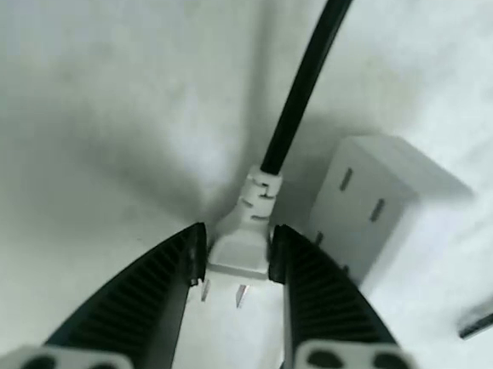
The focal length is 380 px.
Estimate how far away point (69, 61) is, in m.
0.10
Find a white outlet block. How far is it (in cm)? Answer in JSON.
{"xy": [388, 208], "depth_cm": 7.8}
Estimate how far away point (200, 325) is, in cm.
14.4
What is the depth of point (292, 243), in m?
0.11
